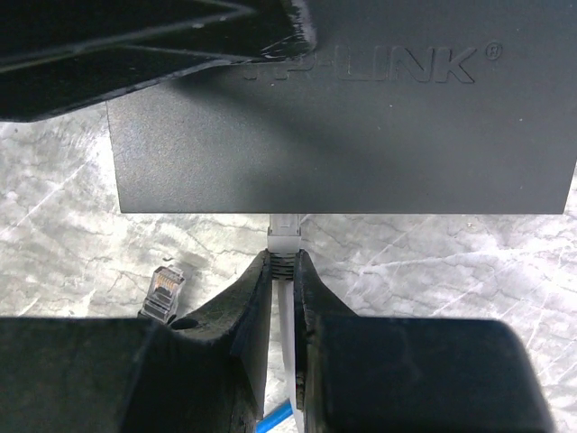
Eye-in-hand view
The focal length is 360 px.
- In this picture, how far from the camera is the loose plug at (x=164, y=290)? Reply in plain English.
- It's 0.141 metres away.
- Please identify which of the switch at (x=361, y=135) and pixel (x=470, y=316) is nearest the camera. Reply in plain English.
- The switch at (x=361, y=135) is closer to the camera.
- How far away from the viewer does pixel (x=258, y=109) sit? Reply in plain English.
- 0.114 metres.
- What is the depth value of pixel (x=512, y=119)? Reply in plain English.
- It's 0.117 metres away.
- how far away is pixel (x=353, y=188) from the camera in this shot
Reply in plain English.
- I'd estimate 0.123 metres.
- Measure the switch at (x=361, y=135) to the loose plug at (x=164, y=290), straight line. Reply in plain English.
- About 0.096 metres, straight-line.
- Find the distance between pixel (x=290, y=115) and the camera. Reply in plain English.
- Roughly 0.115 metres.
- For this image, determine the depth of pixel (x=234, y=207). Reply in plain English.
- Depth: 0.125 metres.
